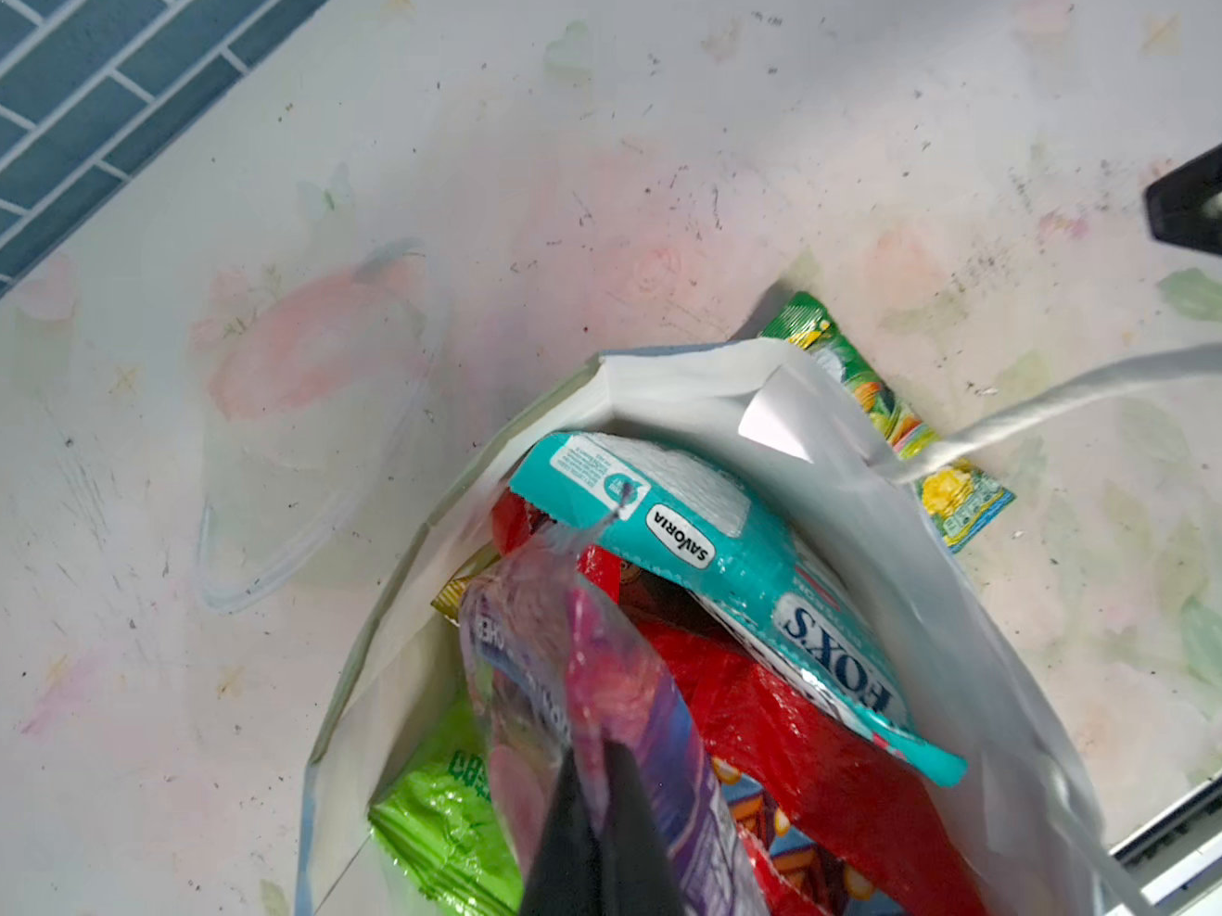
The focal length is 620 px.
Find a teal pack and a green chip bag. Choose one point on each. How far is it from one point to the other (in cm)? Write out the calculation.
Teal pack: at (694, 527), depth ≈ 18.1 cm
Green chip bag: at (435, 825), depth ≈ 19.6 cm
Offset across the image ≈ 11.9 cm
Depth offset = 19.6 - 18.1 = 1.5 cm
Distance = √(offset across the image² + depth offset²) = √(11.9² + 1.5²) = 12.0 cm
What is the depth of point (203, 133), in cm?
46.9
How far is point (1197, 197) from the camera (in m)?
0.158
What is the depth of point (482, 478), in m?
0.175
